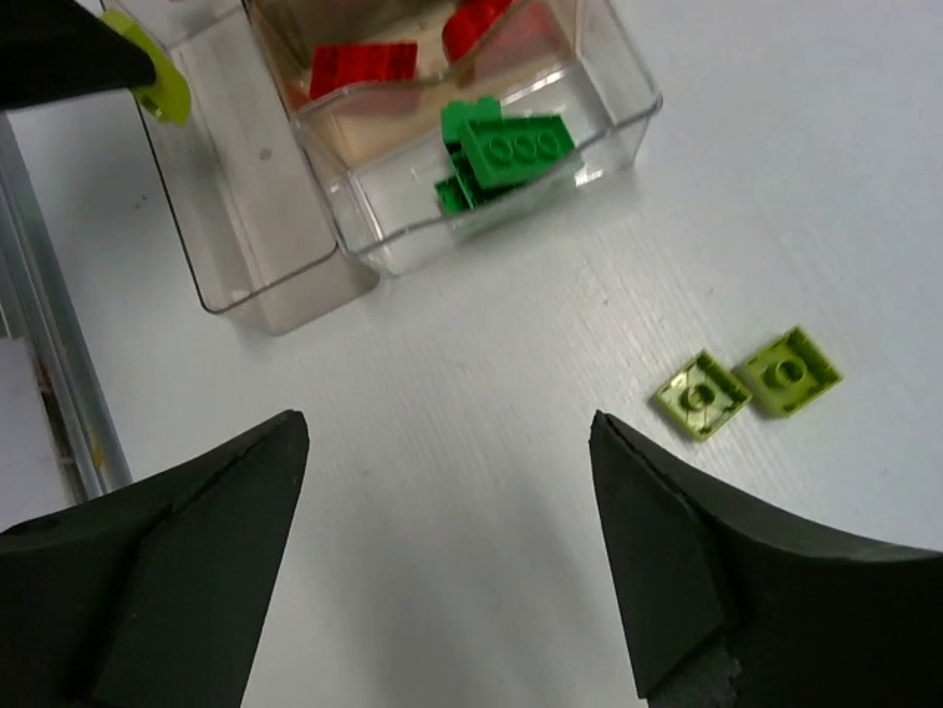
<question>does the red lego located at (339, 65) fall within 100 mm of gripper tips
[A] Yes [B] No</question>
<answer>[B]</answer>
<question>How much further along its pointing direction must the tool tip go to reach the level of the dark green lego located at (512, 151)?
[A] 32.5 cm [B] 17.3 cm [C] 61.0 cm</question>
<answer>[B]</answer>
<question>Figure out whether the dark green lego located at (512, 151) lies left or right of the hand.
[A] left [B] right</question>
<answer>[B]</answer>
